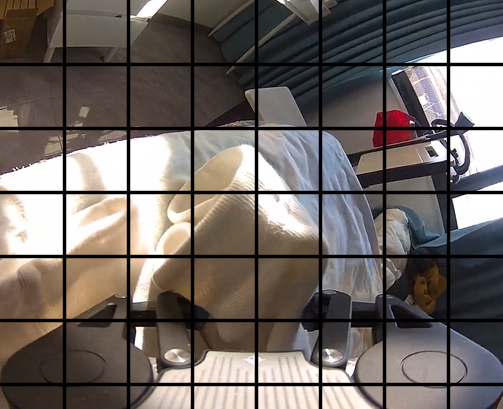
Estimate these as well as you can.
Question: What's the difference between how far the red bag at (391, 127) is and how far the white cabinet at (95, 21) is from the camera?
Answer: 52.2 centimetres

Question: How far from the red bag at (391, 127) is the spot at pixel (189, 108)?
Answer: 102.0 centimetres

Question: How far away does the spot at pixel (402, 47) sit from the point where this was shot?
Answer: 105.8 centimetres

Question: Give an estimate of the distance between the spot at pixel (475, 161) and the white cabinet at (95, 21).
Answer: 205.6 centimetres

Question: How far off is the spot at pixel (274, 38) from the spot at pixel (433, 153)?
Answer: 120.1 centimetres

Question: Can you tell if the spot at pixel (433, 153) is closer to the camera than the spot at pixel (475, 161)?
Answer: yes

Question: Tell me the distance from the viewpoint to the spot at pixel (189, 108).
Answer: 123.5 centimetres

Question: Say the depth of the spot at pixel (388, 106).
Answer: 128.2 centimetres

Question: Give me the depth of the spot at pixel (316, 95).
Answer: 140.0 centimetres

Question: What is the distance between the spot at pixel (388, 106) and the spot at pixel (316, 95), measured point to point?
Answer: 43.0 centimetres

